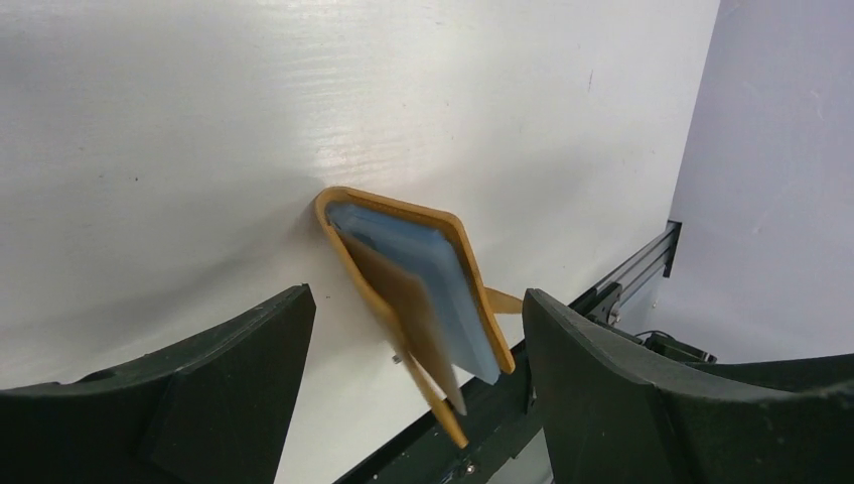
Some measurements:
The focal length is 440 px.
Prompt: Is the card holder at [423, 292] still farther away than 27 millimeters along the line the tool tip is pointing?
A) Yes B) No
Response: B

